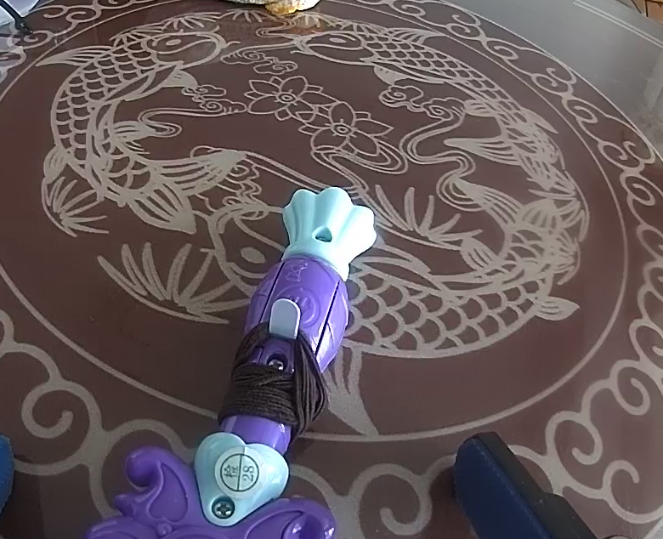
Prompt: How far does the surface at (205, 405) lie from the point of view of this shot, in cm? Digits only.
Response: 11.7

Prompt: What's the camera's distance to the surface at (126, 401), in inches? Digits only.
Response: 4.5

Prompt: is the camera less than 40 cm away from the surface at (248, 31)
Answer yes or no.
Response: Yes.

